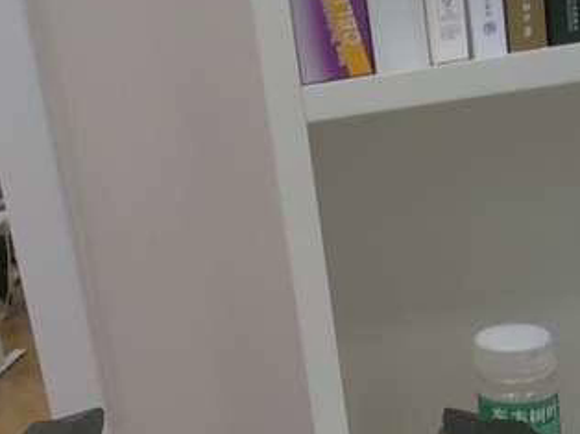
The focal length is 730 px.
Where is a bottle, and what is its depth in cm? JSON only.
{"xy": [516, 361], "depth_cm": 36.6}
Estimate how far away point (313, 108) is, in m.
0.357
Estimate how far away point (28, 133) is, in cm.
60.9
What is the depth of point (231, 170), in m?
0.611
